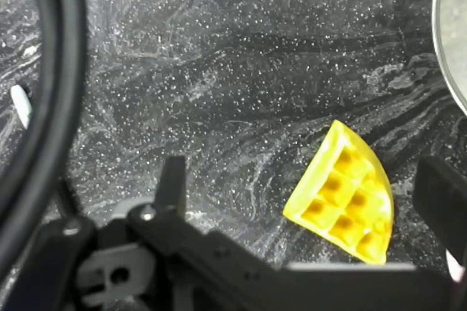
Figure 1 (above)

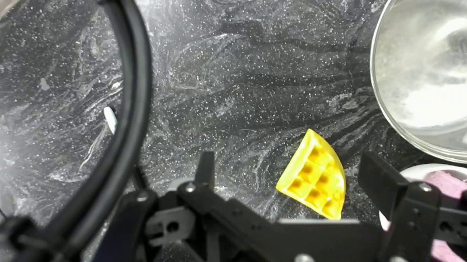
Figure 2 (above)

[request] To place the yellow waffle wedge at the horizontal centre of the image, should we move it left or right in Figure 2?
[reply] left
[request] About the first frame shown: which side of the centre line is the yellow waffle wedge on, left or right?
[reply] right
